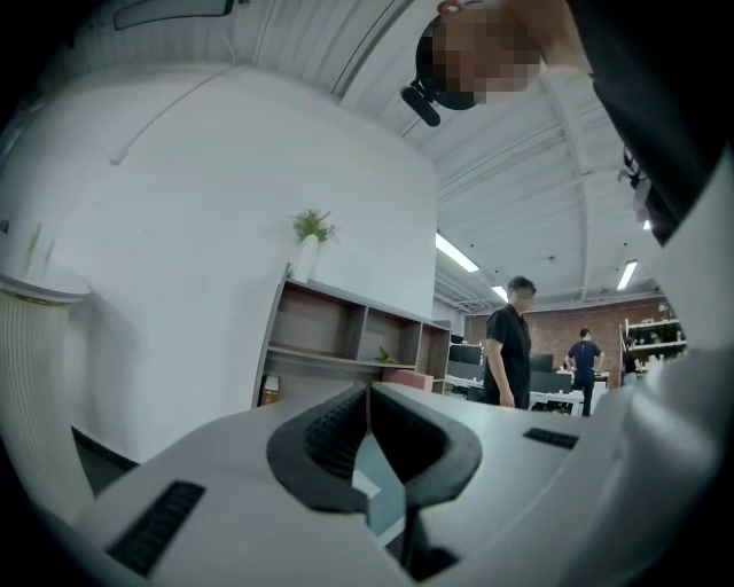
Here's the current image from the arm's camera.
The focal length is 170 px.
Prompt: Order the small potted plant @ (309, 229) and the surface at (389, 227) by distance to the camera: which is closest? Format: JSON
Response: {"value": "small potted plant @ (309, 229)"}

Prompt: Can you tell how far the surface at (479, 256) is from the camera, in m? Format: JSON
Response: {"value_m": 2.82}

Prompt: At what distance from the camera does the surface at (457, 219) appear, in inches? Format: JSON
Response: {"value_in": 86}

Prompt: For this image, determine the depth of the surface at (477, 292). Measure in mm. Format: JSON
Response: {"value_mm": 4339}

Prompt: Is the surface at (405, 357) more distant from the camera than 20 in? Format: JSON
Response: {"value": true}

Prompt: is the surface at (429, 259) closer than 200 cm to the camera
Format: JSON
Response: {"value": true}

